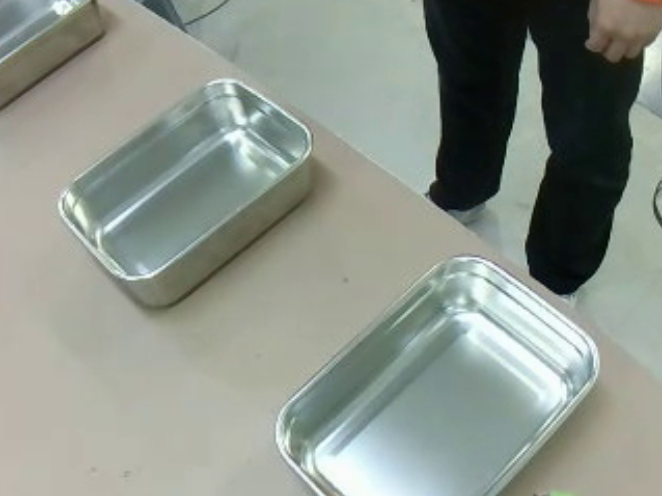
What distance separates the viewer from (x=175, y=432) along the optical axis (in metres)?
0.489

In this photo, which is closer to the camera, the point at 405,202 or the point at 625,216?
the point at 405,202

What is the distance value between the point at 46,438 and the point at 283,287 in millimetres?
205

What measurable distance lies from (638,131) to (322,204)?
136.3 cm

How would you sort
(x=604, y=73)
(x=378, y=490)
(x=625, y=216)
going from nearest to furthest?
1. (x=378, y=490)
2. (x=604, y=73)
3. (x=625, y=216)

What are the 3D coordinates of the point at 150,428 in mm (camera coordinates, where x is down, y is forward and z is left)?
(123, 492, 123)

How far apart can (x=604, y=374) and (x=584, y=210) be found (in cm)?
81.9

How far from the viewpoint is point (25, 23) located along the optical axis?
30.93 inches

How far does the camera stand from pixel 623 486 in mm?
434

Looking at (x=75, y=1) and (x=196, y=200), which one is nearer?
(x=196, y=200)

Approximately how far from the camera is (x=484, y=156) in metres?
1.460

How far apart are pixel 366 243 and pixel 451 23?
2.297ft

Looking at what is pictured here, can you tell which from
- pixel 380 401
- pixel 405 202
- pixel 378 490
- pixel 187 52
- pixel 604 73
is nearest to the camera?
pixel 378 490

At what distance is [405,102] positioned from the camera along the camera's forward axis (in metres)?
1.884

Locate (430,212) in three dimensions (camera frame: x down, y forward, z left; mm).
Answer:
(-27, 570, -76)

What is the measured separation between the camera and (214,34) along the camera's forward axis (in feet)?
7.055

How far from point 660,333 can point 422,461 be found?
3.668ft

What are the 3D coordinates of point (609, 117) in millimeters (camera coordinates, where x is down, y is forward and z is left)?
(-198, 1051, -411)

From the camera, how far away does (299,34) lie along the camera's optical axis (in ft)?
6.882

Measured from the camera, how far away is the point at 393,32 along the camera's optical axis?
204.8cm

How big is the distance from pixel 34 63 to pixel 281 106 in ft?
0.956

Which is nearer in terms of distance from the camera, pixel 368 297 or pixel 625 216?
pixel 368 297

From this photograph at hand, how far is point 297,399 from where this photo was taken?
43.7 cm
